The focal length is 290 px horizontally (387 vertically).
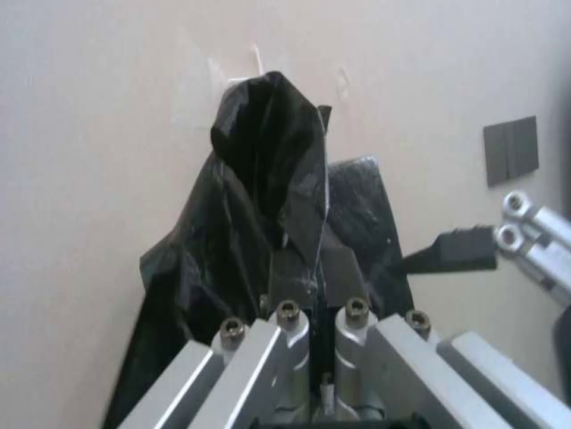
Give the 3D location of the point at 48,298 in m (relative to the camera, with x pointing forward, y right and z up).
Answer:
(0.271, -0.226, -0.058)

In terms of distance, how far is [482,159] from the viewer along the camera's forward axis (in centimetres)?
53.8

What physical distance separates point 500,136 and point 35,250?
2.371 feet

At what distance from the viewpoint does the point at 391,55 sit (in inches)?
16.69

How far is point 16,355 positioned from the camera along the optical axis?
0.262m

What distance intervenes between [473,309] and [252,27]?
0.549 meters

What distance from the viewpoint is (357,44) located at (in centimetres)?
40.2

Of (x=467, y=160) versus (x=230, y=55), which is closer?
(x=230, y=55)

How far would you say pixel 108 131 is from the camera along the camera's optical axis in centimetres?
29.0

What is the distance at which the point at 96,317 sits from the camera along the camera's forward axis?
28.7 cm

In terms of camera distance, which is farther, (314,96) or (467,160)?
(467,160)

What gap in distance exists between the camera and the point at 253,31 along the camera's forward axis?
0.348 metres

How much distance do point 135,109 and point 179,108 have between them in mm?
44

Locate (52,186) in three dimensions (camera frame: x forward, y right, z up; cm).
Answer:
(27.1, -22.2, 2.3)

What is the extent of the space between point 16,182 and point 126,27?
0.152 m

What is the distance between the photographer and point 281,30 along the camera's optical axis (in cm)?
36.1

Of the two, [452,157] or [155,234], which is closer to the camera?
[155,234]

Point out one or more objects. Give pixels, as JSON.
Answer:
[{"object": "trash bag", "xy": [262, 196]}]
